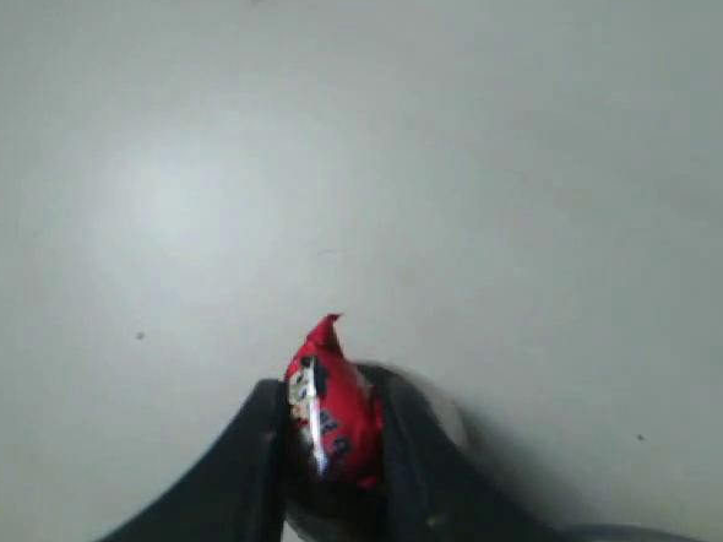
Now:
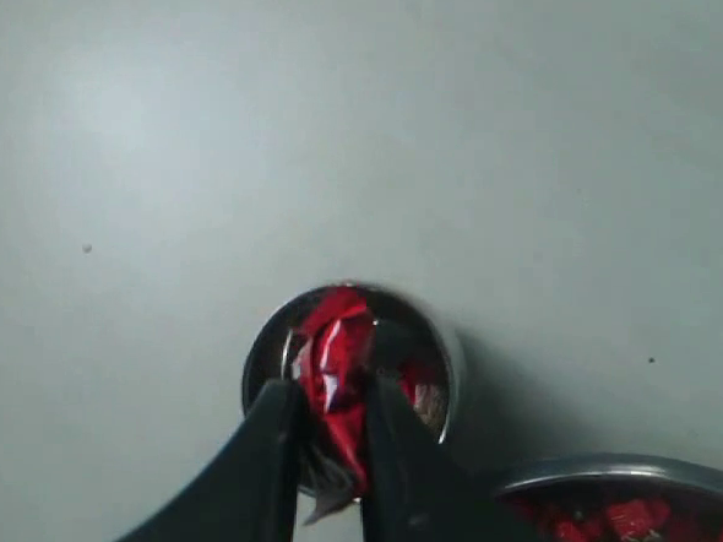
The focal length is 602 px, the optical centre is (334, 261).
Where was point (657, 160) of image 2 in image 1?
[633, 253]
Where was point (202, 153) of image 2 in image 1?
[239, 252]
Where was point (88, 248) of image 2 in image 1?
[141, 335]
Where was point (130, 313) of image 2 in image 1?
[173, 393]
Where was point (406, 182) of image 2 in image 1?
[413, 274]
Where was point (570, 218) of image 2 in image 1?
[558, 306]
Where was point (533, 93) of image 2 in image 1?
[521, 198]
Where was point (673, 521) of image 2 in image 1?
out of view
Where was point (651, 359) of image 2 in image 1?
[639, 437]
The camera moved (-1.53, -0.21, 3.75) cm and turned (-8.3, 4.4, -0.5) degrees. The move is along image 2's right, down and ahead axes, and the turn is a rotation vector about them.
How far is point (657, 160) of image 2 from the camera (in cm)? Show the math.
Same point in image 1: (633, 253)
Lens distortion: small
With the camera's turn undone = (633, 253) rotated by (8.3, -4.4, 0.5) degrees = (581, 169)
Disparity in x = 581 − 657 = -76 px
Pixels from centre = 581 − 334 = 247 px
Depth = (focal length × move right − pixels from centre × move ahead) / disparity = (602 × (-1.53) − 247 × 3.75) / (-76) = (-921.06 − 926.25) / (-76) = -1847.31 / (-76) = 24.3 cm
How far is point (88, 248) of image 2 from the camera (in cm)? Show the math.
Same point in image 1: (141, 335)
Lens distortion: small
With the camera's turn undone = (141, 335) rotated by (8.3, -4.4, 0.5) degrees = (90, 246)
Disparity in x = 90 − 88 = 2 px, too small to triangulate
Estimated depth ≈ 29.6 cm
